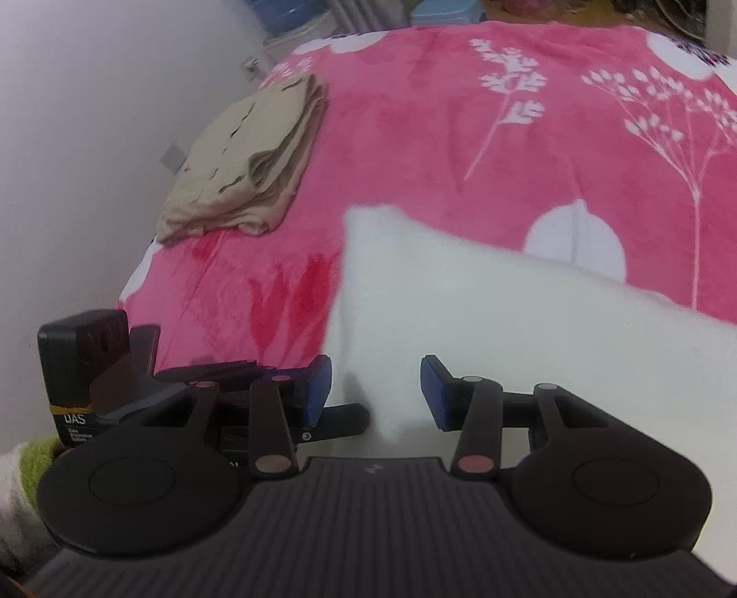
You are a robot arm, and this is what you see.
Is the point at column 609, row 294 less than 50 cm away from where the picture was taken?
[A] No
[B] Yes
[B]
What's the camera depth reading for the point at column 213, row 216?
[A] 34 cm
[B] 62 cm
[A]
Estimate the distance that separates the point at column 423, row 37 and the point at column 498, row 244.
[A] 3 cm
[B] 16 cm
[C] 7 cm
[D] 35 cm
[D]
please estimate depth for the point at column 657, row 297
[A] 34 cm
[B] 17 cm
[B]
